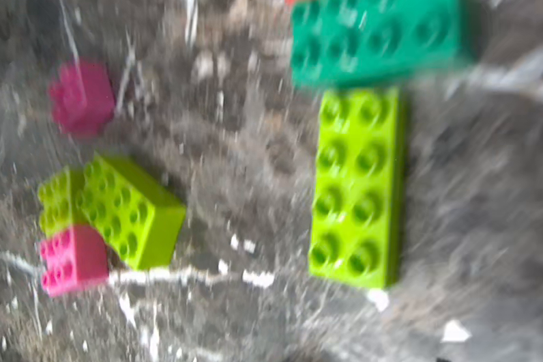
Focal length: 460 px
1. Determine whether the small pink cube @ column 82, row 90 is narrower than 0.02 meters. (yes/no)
no
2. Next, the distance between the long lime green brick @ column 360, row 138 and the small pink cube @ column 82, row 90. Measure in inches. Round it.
approximately 7 inches
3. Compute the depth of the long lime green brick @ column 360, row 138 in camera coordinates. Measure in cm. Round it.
approximately 16 centimeters
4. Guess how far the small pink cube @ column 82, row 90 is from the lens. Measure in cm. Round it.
approximately 27 centimeters
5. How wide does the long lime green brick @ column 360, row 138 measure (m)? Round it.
approximately 0.03 meters
